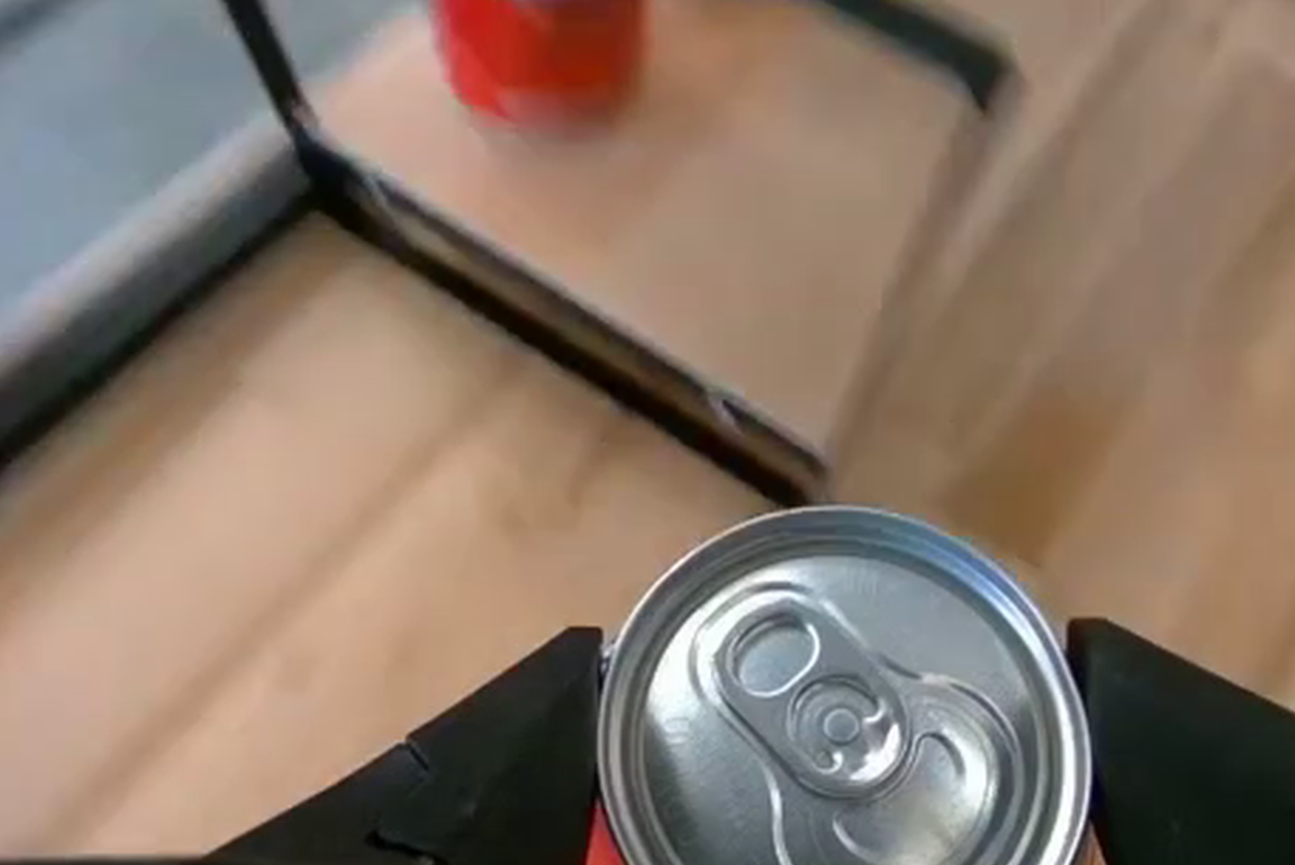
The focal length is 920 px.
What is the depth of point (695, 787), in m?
0.092
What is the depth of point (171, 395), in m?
0.288
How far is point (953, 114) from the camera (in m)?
0.317
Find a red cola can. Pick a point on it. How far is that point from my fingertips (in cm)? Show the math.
Where the fingertips would meet: pixel (836, 670), depth ≈ 11.0 cm
Red cola can: pixel (837, 855), depth ≈ 9.0 cm
Ahead = object depth - fingertip depth = 9.0 - 11.0 = -2.0 cm
Right of the fingertips ≈ -0.2 cm
Down from the fingertips ≈ 1.5 cm
Total distance = sqrt(ahead^2 + right^2 + down^2) = sqrt((-2.0)^2 + (-0.2)^2 + 1.5^2) = 2.5 cm
